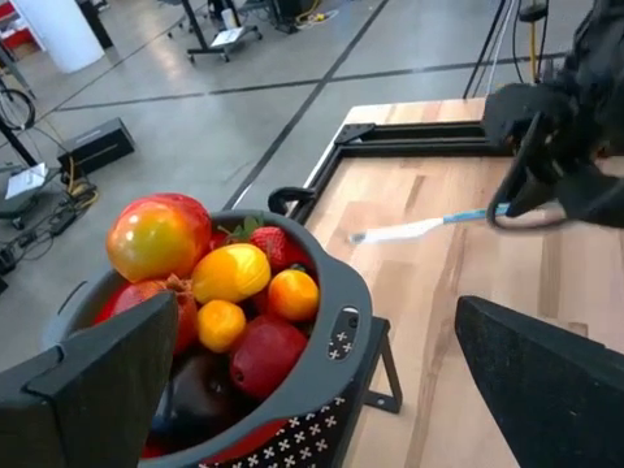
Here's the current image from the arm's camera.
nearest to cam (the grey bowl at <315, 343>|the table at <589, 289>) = grey bowl
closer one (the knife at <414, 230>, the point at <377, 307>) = point at <377, 307>
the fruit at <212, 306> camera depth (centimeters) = 24.8
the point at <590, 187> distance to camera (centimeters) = 34.5
